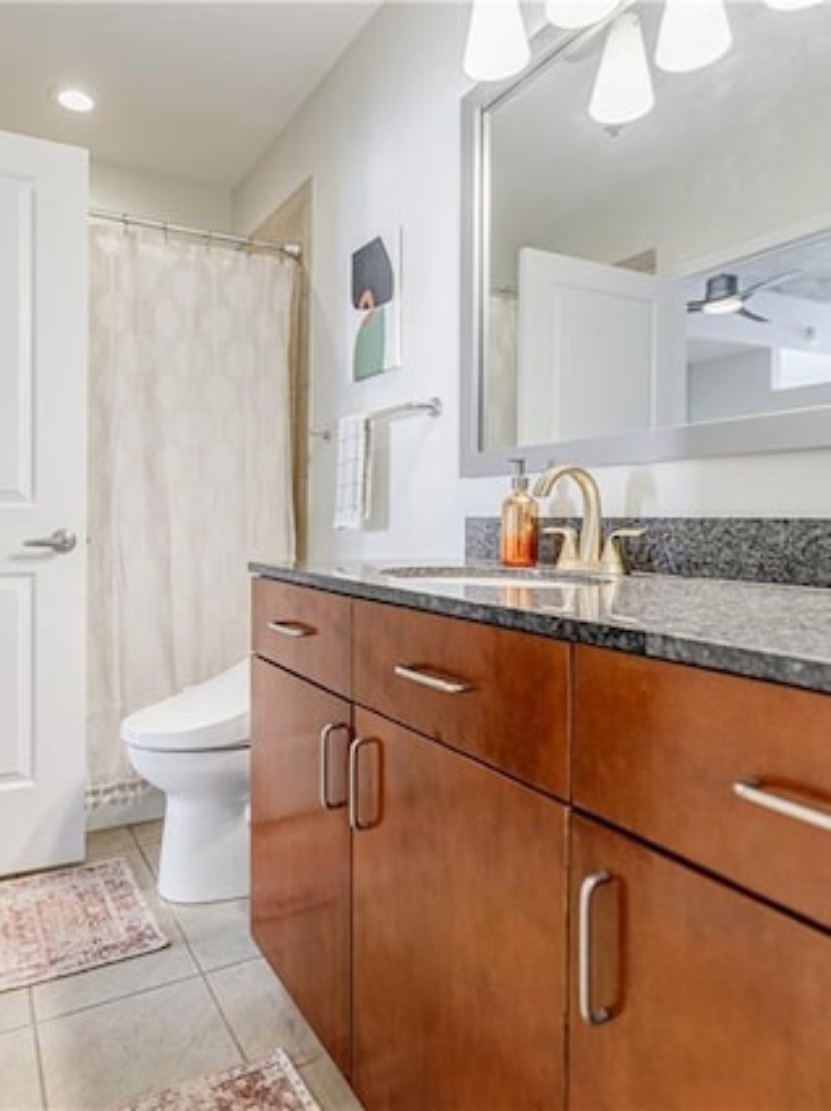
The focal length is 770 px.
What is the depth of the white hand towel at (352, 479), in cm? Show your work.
Edge pixels: (355, 414), (351, 530)
Actual size ≈ 32.0 cm
Apparent size = √((355 - 351)² + (530 - 414)²) = 116 px
Depth = focal length × actual size / apparent size = 770 × 32.0 / 116 = 212.4 cm
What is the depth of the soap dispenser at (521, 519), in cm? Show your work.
Edge pixels: (522, 458), (518, 568)
Actual size ≈ 21.8 cm
Apparent size = √((522 - 518)² + (568 - 458)²) = 110 px
Depth = focal length × actual size / apparent size = 770 × 21.8 / 110 = 152.6 cm
